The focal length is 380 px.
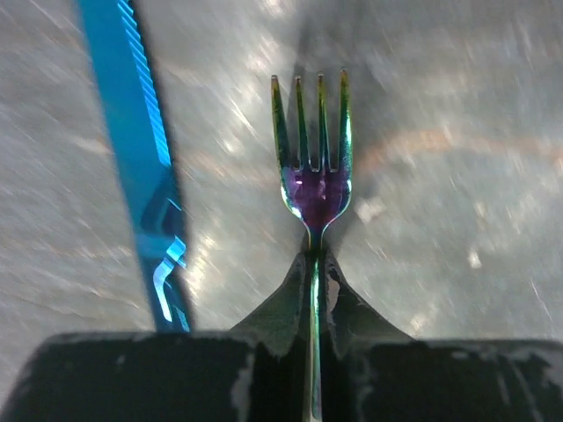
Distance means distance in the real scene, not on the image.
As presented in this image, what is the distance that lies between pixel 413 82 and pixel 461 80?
0.013 m

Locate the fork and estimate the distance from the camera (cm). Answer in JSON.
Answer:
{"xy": [316, 167], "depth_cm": 12.0}

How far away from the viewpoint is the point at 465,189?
121mm

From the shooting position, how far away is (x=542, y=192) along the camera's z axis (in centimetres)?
11.7

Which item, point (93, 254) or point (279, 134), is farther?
point (93, 254)

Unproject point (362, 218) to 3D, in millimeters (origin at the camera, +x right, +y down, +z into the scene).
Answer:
(29, 3, 134)

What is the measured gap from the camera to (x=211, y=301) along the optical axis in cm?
17.5

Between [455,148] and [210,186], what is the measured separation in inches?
3.23

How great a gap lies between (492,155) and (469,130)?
0.039 feet

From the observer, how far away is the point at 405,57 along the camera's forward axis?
9.9 centimetres

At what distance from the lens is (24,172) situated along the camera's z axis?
144mm

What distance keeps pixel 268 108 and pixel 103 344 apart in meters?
0.091

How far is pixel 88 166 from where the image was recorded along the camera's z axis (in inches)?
5.43

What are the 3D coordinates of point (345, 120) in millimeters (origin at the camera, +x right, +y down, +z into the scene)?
(19, -26, 108)

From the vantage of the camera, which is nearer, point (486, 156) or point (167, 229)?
point (486, 156)

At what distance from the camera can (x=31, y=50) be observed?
0.115 meters

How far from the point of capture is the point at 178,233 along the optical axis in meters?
0.151

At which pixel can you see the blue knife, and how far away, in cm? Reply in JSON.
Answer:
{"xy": [140, 159], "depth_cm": 13.3}

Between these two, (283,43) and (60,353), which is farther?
(283,43)
